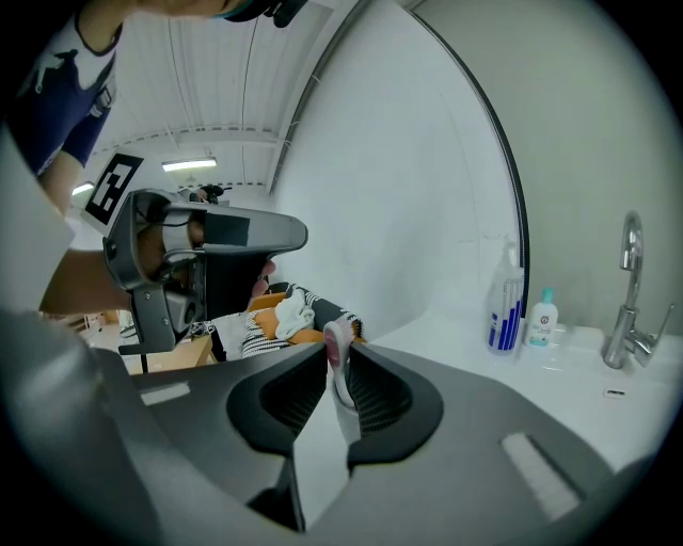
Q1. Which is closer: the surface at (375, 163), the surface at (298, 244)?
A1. surface at (298, 244)

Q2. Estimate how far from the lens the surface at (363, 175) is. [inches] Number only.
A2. 28.0

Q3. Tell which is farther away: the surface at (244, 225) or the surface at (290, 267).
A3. surface at (290, 267)

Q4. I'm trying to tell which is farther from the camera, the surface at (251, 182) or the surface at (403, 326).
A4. surface at (251, 182)

